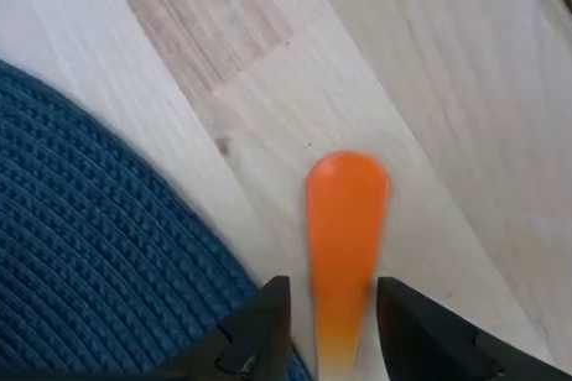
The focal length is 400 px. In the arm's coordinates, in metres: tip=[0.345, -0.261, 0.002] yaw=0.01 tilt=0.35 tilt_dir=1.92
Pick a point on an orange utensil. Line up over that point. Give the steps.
Orange utensil: at (346, 223)
Going straight down, the gripper lands at: (325, 289)
Gap right in the picture ≈ 0.006 m
Gap up in the picture ≈ 0.020 m
Picture right, in the arm's axes = (cos(yaw), sin(yaw)) = (cos(0.01), sin(0.01)) = (1.000, 0.010)
Picture up, in the arm's axes = (-sin(yaw), cos(yaw)) = (-0.010, 1.000)
Move = gap right × picture right + gap up × picture up = 0.006 × (1.000, 0.010) + 0.020 × (-0.010, 1.000) = (0.006, 0.020) m
Goal = tip + move = (0.345, -0.261) + (0.006, 0.020) = (0.351, -0.241) m
Distance to move = √(0.006² + 0.020²) = 0.021 m
Lined up to begin with (within 0.02 m)? 0.021 ≥ 0.02, so no
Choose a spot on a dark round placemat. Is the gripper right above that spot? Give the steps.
Dark round placemat: at (11, 248)
Going straight down, the gripper lands at: (325, 289)
Gap right in the picture ≈ -0.102 m
Gap up in the picture ≈ 0.013 m
Picture right, in the arm's axes = (cos(yaw), sin(yaw)) = (cos(0.01), sin(0.01)) = (1.000, 0.010)
Picture up, in the arm's axes = (-sin(yaw), cos(yaw)) = (-0.010, 1.000)
Move = gap right × picture right + gap up × picture up = -0.102 × (1.000, 0.010) + 0.013 × (-0.010, 1.000) = (-0.102, 0.012) m
Goal = tip + move = (0.345, -0.261) + (-0.102, 0.012) = (0.243, -0.249) m
Distance to move = √((-0.102)² + 0.012²) = 0.103 m
Lined up (within 0.02 m)? 0.103 ≥ 0.02, so no
